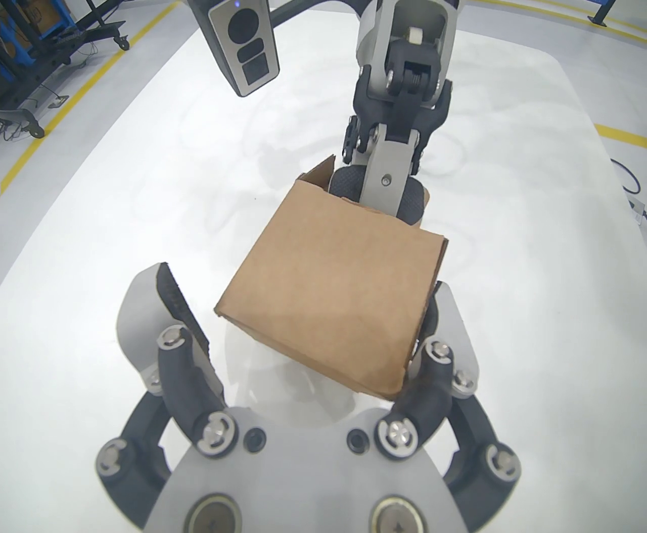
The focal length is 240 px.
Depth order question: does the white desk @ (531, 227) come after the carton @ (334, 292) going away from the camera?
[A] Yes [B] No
A
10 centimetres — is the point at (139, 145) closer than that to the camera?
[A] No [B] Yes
A
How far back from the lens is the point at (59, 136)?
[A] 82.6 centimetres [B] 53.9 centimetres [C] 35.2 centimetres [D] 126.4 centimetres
D
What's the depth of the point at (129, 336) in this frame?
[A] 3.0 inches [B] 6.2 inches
A
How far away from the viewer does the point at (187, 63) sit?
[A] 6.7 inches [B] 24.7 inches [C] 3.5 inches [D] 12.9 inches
D
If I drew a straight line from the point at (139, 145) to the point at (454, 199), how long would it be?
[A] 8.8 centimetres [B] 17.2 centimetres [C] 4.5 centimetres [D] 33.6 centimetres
D
